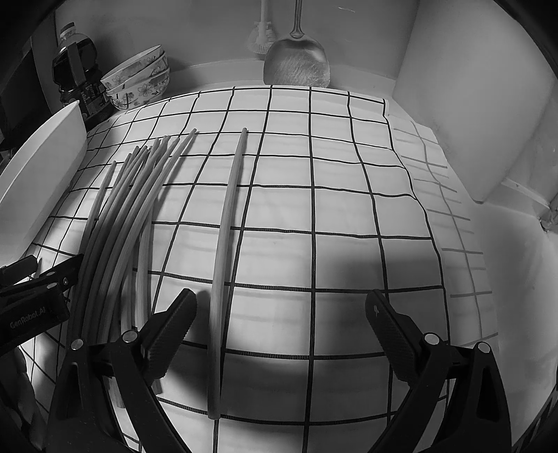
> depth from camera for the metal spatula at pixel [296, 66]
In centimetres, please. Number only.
22.0
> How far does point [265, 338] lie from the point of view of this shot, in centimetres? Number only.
10.7
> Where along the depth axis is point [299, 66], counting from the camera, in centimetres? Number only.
21.9
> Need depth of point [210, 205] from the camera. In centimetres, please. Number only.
15.1
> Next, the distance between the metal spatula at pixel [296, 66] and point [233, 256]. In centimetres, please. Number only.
26.2
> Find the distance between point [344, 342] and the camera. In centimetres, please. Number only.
10.5
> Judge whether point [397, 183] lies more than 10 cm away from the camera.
Yep.
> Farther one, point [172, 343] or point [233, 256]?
point [233, 256]
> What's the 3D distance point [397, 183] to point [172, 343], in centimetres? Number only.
19.6
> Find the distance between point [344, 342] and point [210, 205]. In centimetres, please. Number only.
12.7
